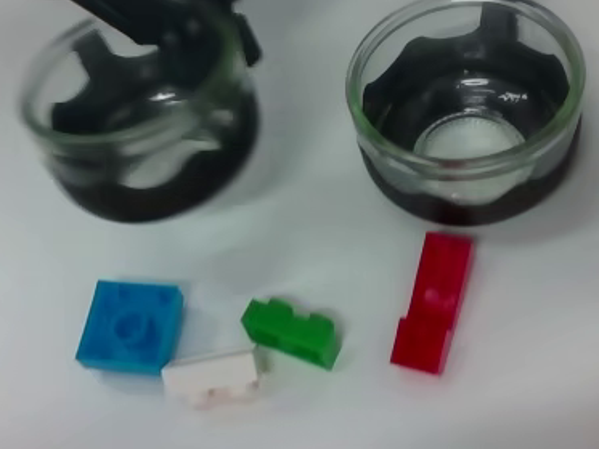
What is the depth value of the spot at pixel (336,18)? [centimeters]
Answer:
Approx. 40.6 centimeters.
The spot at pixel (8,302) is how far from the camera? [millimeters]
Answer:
Approx. 373 millimeters.
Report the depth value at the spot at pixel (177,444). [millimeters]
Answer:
Approx. 329 millimeters.
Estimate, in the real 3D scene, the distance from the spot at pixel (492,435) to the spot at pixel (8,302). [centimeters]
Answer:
Approx. 18.6 centimeters.
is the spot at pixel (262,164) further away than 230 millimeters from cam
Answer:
Yes.
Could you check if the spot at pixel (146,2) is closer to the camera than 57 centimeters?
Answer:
Yes.
